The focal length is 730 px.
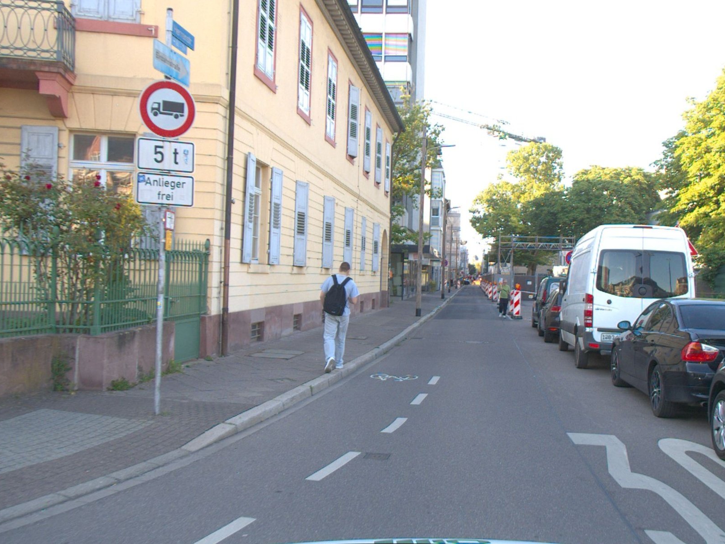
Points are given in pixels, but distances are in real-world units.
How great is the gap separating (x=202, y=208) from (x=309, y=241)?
728 cm

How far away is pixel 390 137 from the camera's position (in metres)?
37.9

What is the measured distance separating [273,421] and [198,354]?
5021mm

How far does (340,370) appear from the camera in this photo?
38.7ft

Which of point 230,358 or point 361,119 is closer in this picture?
point 230,358

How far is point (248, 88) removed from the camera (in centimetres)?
1434

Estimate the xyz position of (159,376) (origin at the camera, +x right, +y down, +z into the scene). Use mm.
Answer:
(-2820, 1380, 10316)

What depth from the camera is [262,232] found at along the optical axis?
15954mm

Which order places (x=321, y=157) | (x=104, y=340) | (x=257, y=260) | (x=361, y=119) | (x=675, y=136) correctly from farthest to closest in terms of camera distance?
(x=675, y=136), (x=361, y=119), (x=321, y=157), (x=257, y=260), (x=104, y=340)

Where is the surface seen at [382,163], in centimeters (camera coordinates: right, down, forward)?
(95, -488, 3461)

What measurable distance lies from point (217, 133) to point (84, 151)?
8.56ft

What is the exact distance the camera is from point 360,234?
28685mm

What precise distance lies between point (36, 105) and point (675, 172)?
2018 inches

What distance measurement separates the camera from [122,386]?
30.6ft

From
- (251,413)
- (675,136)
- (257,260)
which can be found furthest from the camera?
(675,136)

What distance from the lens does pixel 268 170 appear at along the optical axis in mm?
15969

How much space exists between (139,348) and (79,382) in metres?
1.05

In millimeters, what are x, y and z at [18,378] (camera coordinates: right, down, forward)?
(-3772, 1114, 8204)

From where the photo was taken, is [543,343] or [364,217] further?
[364,217]

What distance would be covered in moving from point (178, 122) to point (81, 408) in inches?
120

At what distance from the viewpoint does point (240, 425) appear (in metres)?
7.56

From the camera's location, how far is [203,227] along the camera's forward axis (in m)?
12.8

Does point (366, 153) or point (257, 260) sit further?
point (366, 153)
